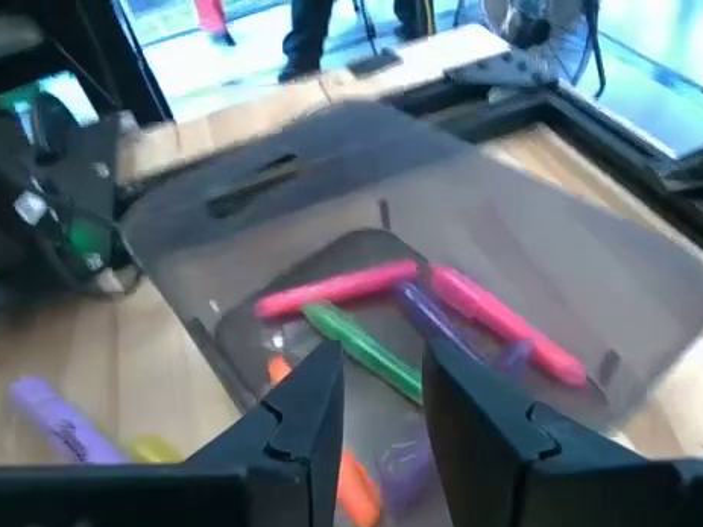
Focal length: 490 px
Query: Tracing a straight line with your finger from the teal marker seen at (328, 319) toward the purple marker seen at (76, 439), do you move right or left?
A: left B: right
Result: A
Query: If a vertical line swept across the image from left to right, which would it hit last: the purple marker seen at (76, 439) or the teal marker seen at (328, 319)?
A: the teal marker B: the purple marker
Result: A
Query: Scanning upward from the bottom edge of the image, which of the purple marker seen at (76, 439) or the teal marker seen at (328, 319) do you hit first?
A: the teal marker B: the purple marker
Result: B
